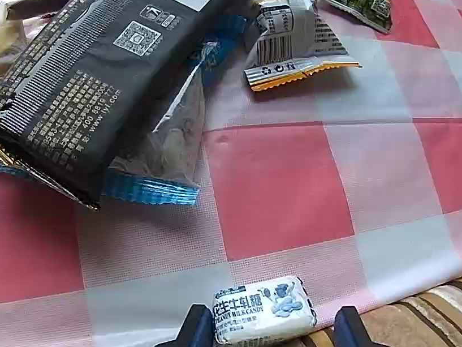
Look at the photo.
Query: Working left-to-right across the frame, which of the long black packet at (78, 95) and the white milk candy at (270, 312) gets handled last, the white milk candy at (270, 312) or the long black packet at (78, 95)?
Result: the white milk candy
Query: In this frame rotated by 180 degrees, is the long black packet at (78, 95) to the left or right of the white milk candy at (270, 312)?
Result: right
Query: For the sentence 'the white milk candy at (270, 312) is ___ than the long black packet at (78, 95)', which word would give a wrong statement, bigger or smaller?
Result: bigger
Query: Could a hand that only just wraps around the white milk candy at (270, 312) manage to wrap around the long black packet at (78, 95)?
Result: no
